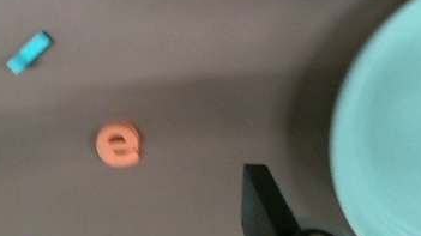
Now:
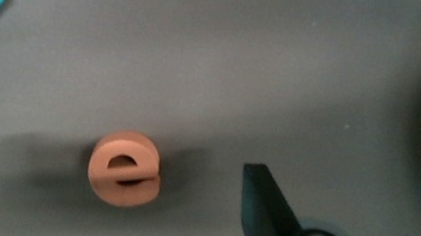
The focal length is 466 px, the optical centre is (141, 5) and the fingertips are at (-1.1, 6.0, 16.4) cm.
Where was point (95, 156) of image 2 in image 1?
[100, 135]
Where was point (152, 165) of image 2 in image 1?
[134, 143]
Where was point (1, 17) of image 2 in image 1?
[48, 53]
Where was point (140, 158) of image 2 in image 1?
[128, 138]
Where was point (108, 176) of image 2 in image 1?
[108, 148]
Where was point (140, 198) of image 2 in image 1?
[128, 162]
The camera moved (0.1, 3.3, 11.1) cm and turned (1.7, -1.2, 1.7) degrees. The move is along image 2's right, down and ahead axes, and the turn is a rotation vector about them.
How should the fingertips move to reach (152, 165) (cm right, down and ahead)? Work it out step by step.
In image 1: (134, 143)
Lens distortion: small
With the camera's turn undone = (134, 143) rotated by (-1.7, 1.2, -1.7) degrees = (148, 158)
Parallax in y = 158 - 165 = -7 px, too small to triangulate
Depth by eye ≈ 16.3 cm
Right of the camera = (x - centre x) · depth / focal length = (152 - 141) · 16.3 / 466 = 0.4 cm
Down from the camera = (y - centre y) · depth / focal length = (165 - 5) · 16.3 / 466 = 5.6 cm
Offset = (right, down, depth) - fingertips = (0.4, 5.6, 16.3) - (-1.1, 6.0, 16.4) = (1.5, -0.4, -0.1) cm
Between the fingers? yes
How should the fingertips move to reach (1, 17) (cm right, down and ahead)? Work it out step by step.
In image 1: (48, 53)
Lens distortion: small
With the camera's turn undone = (48, 53) rotated by (-1.7, 1.2, -1.7) degrees = (59, 69)
Parallax in x = 59 - 1 = 58 px
Pixels from centre = 59 - 141 = -82 px
Depth = (focal length · move right - pixels from centre · move ahead) / parallax = (466 · 0.1 - (-82) · 11.1) / 58 = (46.6 - (-910.2)) / 58 = 956.8 / 58 = 16.5 cm
Right of the camera = (x - centre x) · depth / focal length = (1 - 141) · 16.5 / 466 = -5.0 cm
Down from the camera = (y - centre y) · depth / focal length = (17 - 5) · 16.5 / 466 = 0.4 cm
Offset = (right, down, depth) - fingertips = (-5.0, 0.4, 16.5) - (-1.1, 6.0, 16.4) = (-3.9, -5.6, 0.1) cm
Between the fingers? no
